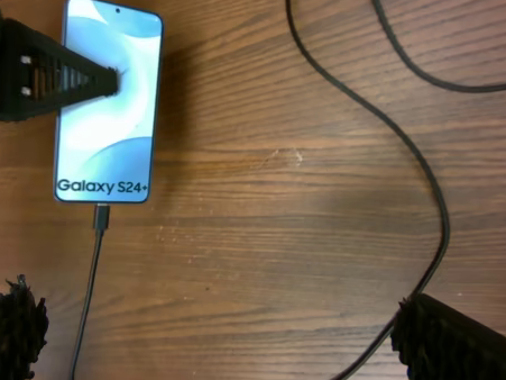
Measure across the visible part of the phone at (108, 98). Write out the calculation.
Physical size ~ 15.8 cm
Endpoints: (101, 202), (115, 5)
Size in the image = sqrt((115 - 101)**2 + (202 - 5)**2) = 197 px
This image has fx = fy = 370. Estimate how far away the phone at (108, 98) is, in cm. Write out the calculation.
Distance = focal length * physical size / size in the image = 370 * 15.8 / 197 = 29.7 cm
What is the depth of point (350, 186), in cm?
32.5
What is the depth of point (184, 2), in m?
0.37
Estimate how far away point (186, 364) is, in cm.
40.1
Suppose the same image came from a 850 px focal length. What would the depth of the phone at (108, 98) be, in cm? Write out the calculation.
Distance = focal length * physical size / size in the image = 850 * 15.8 / 197 = 68.2 cm
